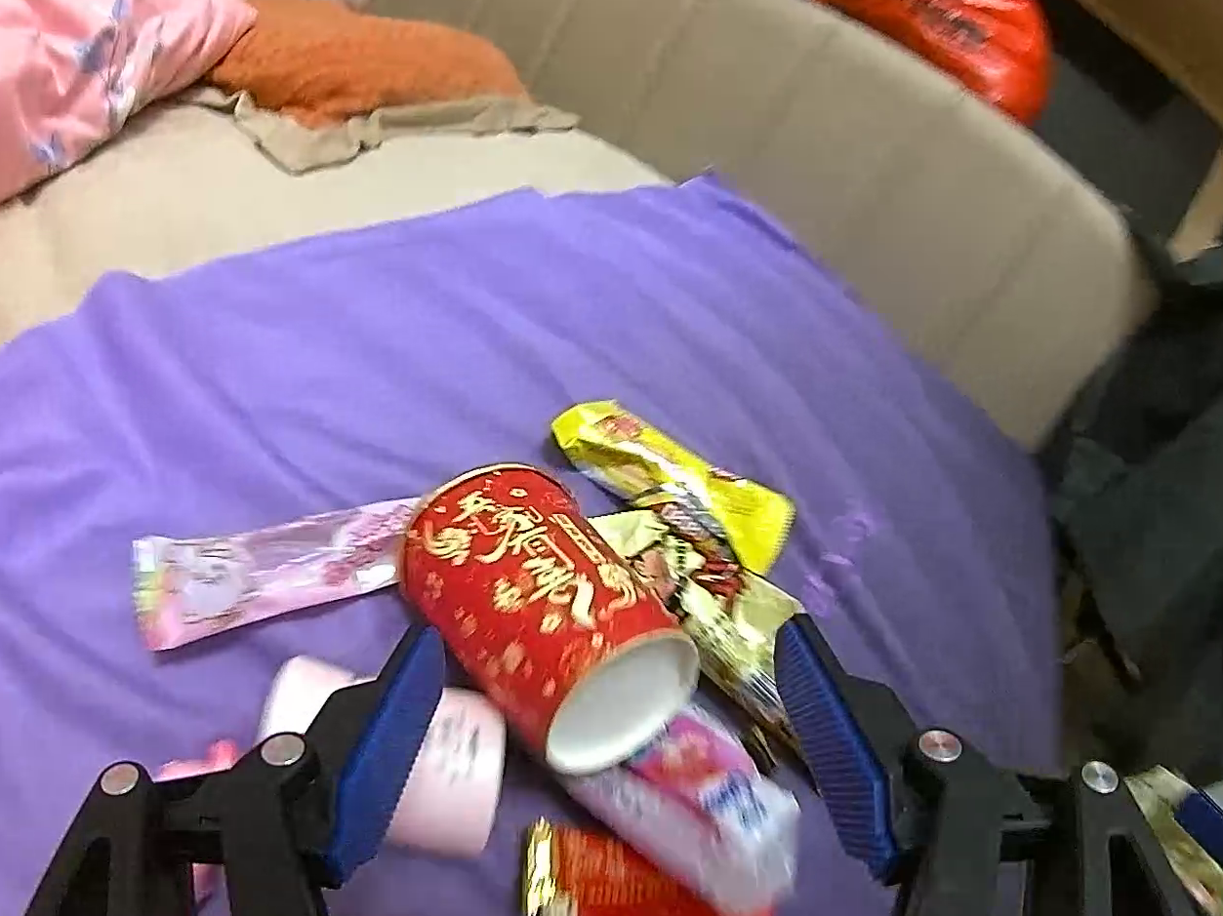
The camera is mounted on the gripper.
How wide is the red paper cup from the gripper's point of view?
0.053 m

What is the length of the red paper cup at its widest or tallest, whichever is longer?
0.100 m

Give the depth of the yellow wrapper near column 609, row 444 relative to the camera.
0.279 m

